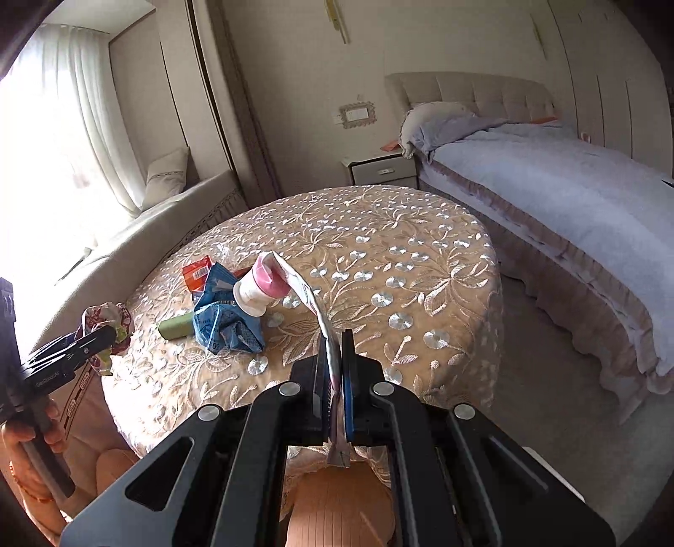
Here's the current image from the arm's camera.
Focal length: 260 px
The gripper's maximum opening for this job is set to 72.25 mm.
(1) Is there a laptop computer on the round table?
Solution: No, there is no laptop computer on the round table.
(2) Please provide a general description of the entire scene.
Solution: The photo shows a bedroom with a round table covered by a decorative patterned cloth, on which several small items are grouped together. A bed with a padded headboard and a bedside cabinet stand behind the table, and a bright curtained window is on the left. Black gripper parts are visible in the foreground and at the left edge.
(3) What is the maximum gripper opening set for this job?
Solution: 72.25 mm
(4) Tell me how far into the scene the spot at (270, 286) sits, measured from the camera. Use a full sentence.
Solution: The distance from the camera to the spot at (270, 286) is 14 cm.
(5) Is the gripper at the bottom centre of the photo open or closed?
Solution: The gripper's jaws are closed.
